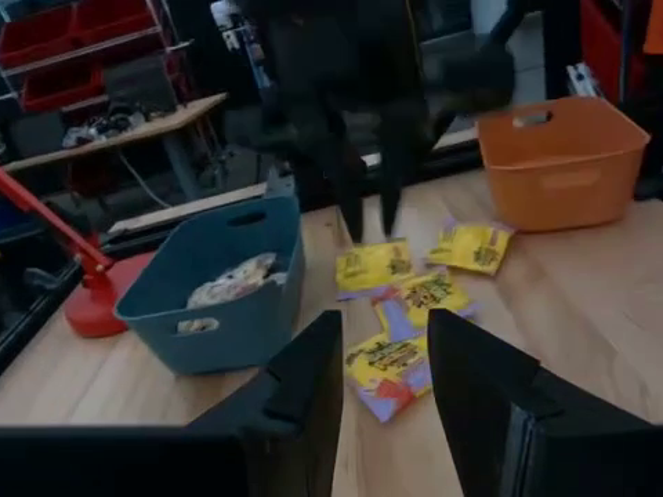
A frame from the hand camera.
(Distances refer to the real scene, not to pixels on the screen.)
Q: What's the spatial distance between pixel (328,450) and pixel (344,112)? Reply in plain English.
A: About 22 centimetres apart.
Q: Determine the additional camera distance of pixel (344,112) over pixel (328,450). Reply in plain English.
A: The gap is 19 centimetres.
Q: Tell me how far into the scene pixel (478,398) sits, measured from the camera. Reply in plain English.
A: Around 7 centimetres.
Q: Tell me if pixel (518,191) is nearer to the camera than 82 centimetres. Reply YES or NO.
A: YES
